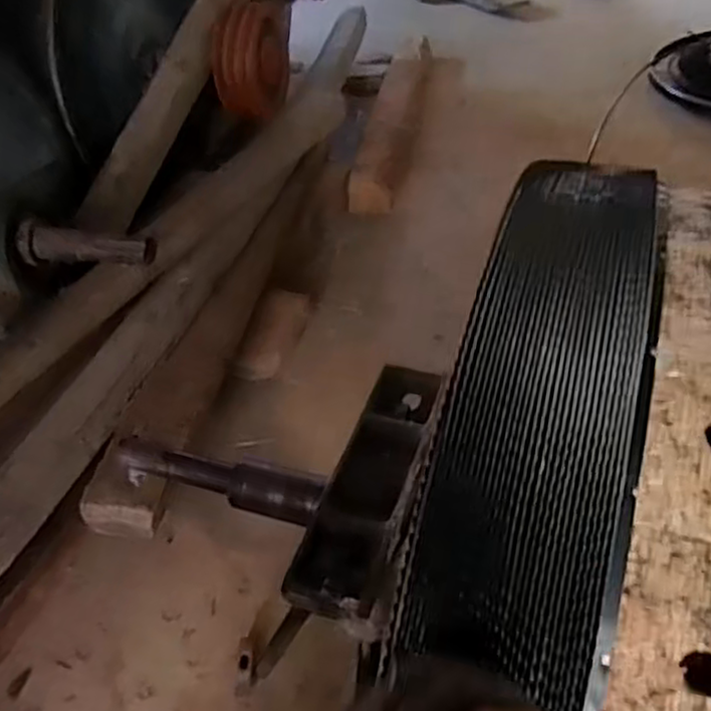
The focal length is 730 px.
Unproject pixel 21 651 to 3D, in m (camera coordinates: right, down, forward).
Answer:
(-0.451, 0.399, 0.979)

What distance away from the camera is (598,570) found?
305mm

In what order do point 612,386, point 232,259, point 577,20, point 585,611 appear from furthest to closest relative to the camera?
point 577,20, point 232,259, point 612,386, point 585,611

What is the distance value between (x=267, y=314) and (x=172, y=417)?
0.990 ft

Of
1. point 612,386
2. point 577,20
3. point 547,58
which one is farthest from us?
point 577,20

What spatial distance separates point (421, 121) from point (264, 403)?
1.104 metres

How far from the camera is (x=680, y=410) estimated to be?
1.067 ft

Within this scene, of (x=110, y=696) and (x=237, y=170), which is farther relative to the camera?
(x=237, y=170)

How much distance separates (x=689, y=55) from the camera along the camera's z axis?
209.3 centimetres

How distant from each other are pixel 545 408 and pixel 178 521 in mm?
901

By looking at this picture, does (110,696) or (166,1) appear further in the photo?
(166,1)

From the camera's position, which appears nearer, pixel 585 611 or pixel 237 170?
pixel 585 611

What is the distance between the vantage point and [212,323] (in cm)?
128.0

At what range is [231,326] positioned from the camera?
130.9cm

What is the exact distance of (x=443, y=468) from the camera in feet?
1.070

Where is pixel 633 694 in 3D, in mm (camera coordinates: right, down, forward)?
(111, 135, 294)

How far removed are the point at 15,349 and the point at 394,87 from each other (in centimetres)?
129.3

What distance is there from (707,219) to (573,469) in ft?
0.616

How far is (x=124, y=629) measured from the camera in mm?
1007

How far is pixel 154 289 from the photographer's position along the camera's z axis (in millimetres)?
1225

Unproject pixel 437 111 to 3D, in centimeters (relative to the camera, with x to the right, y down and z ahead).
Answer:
(23.1, -68.7, 206.7)

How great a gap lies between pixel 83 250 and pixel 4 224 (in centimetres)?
11.6

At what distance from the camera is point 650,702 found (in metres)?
0.292
